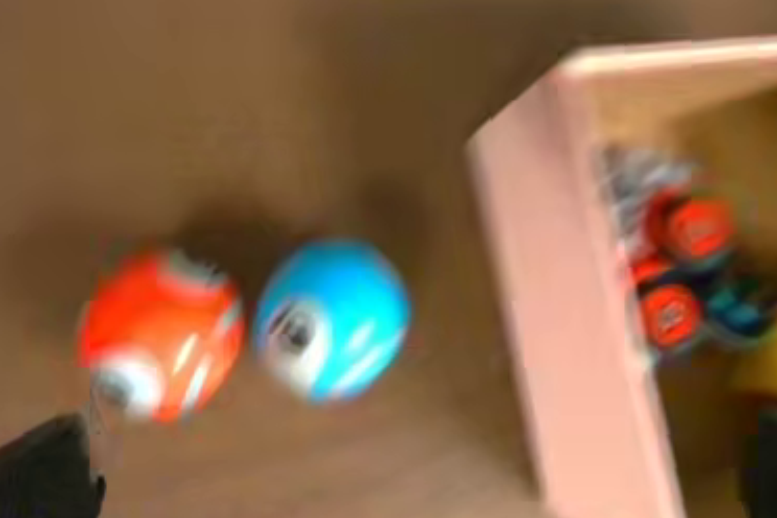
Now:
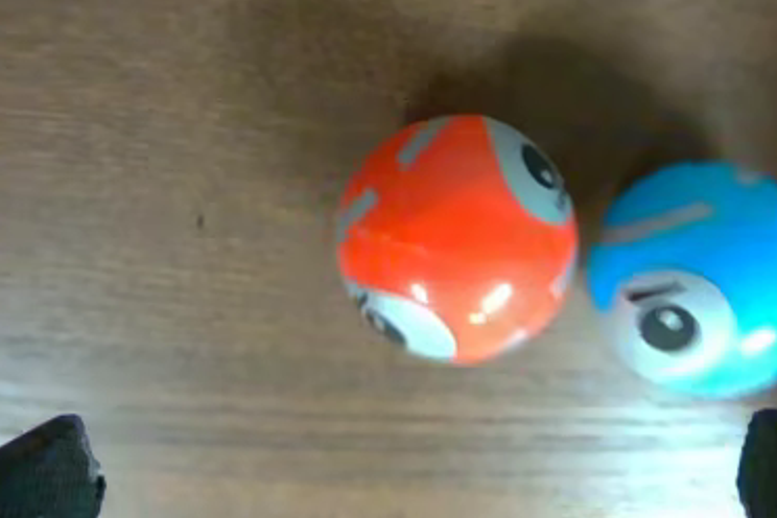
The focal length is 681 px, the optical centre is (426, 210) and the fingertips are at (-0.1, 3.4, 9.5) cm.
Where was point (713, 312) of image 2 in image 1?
[313, 315]
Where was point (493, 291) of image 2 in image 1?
[180, 347]
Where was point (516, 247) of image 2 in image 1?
[186, 309]
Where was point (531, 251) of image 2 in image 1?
[198, 313]
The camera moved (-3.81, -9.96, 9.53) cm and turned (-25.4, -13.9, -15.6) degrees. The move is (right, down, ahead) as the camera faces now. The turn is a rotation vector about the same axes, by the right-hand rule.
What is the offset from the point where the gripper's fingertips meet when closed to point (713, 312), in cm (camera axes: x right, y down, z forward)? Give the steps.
Same point in image 1: (313, 315)
Lens distortion: small
Without the rotation = (313, 315) rotated by (25.4, 13.9, 15.6) degrees = (497, -3)
Shift in y = -3 - 312 = -315 px
Pixels from centre = -3 - 210 = -213 px
Depth = (focal length * move down - pixels from centre * move ahead) / shift = (681 * (-9.96) - (-213) * 9.53) / (-315) = (-6782.76 - (-2029.89)) / (-315) = -4752.87 / (-315) = 15.1 cm
Right of the camera = (x - centre x) * depth / focal length = (713 - 426) * 15.1 / 681 = 6.4 cm
Down from the camera = (y - centre y) * depth / focal length = (312 - 210) * 15.1 / 681 = 2.3 cm
Offset = (right, down, depth) - fingertips = (6.4, 2.3, 15.1) - (-0.1, 3.4, 9.5) = (6.5, -1.1, 5.6) cm
Is that point where the fingertips would close? no
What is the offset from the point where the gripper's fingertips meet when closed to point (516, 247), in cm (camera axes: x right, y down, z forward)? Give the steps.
Same point in image 1: (186, 309)
Lens distortion: small
Without the rotation = (186, 309) rotated by (25.4, 13.9, 15.6) degrees = (378, -42)
Shift in y = -42 - 247 = -289 px
Pixels from centre = -42 - 210 = -252 px
Depth = (focal length * move down - pixels from centre * move ahead) / shift = (681 * (-9.96) - (-252) * 9.53) / (-289) = (-6782.76 - (-2401.56)) / (-289) = -4381.2 / (-289) = 15.2 cm
Right of the camera = (x - centre x) * depth / focal length = (516 - 426) * 15.2 / 681 = 2.0 cm
Down from the camera = (y - centre y) * depth / focal length = (247 - 210) * 15.2 / 681 = 0.8 cm
Offset = (right, down, depth) - fingertips = (2.0, 0.8, 15.2) - (-0.1, 3.4, 9.5) = (2.1, -2.6, 5.7) cm
Is that point where the fingertips would close? no
